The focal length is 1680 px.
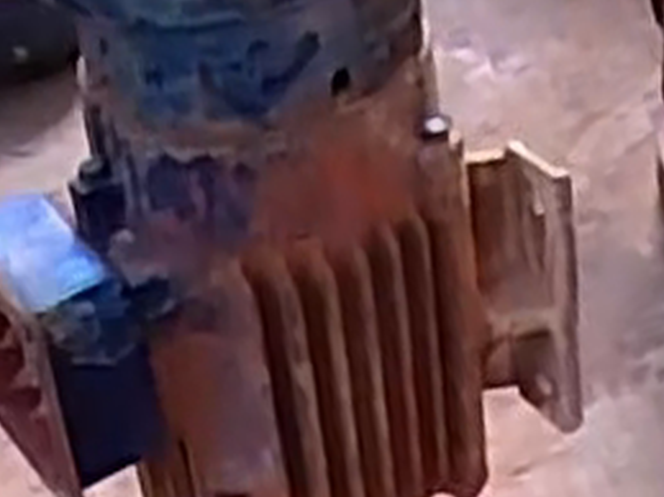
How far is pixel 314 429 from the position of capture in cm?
68.4

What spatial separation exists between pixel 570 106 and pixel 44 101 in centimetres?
41.0

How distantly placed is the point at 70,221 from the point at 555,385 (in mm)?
222

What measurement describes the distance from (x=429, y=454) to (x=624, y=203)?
452mm

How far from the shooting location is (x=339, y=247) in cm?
64.9

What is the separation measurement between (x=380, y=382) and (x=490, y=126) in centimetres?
56.6

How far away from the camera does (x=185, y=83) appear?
0.599 m

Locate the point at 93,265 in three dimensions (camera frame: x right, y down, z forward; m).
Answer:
(-0.090, 0.006, 0.635)

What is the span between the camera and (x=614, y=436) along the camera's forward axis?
36.29 inches

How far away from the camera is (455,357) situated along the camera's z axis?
0.702m

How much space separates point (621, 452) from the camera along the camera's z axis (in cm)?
91.6

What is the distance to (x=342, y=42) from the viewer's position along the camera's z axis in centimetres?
58.8

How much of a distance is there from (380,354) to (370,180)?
0.076 metres

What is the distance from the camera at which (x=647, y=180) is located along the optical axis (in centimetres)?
114.6

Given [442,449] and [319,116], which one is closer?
[319,116]

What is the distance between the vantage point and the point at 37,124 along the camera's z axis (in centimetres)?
128.7

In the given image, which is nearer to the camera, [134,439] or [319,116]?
[319,116]

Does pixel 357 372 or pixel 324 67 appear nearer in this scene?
pixel 324 67

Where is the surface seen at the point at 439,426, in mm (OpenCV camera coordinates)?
(45, 75, 716)

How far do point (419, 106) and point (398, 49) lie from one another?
0.031 metres

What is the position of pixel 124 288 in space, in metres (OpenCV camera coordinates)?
(-0.078, 0.015, 0.630)
